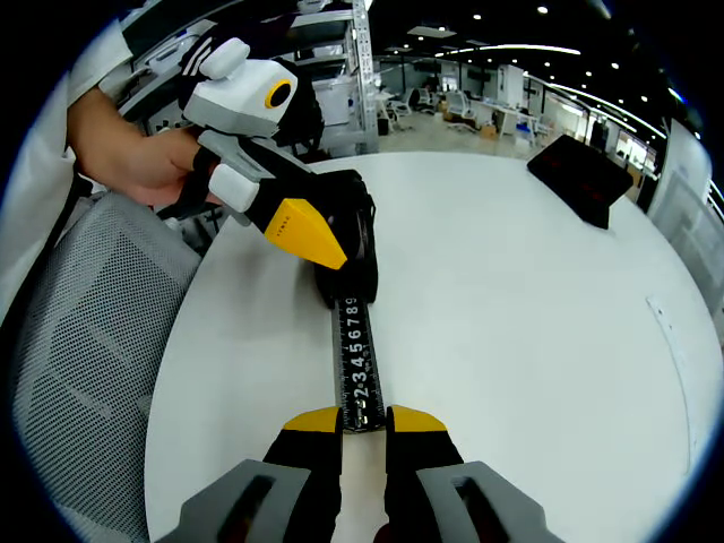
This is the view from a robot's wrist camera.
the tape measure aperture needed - 2.1 cm
